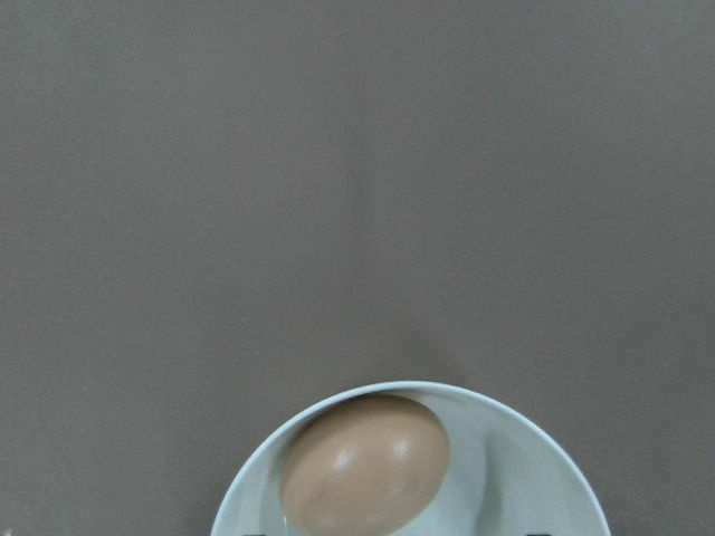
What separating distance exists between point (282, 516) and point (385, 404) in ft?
0.21

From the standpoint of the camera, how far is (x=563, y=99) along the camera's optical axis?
20.1 centimetres

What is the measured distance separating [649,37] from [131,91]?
0.669ft

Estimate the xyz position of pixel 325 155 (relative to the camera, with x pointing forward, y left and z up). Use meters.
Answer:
(0.203, 0.012, 0.045)

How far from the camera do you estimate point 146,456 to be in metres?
0.20

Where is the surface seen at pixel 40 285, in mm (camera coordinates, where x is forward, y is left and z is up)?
(204, 125, -6)

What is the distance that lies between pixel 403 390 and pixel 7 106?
0.19 metres

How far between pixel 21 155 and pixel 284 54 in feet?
0.37

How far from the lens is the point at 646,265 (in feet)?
0.65

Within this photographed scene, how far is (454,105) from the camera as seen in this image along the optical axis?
0.20 m

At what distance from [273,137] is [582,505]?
16.6 cm

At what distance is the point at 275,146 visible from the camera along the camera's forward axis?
20.3cm

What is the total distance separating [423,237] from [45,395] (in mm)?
161

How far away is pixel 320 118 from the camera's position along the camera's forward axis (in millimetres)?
203

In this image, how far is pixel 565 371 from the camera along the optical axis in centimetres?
19.9

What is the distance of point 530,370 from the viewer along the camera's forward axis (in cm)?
19.9

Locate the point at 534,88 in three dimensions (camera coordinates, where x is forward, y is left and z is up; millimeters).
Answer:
(201, -69, 71)

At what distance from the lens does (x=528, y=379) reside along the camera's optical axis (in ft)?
0.65
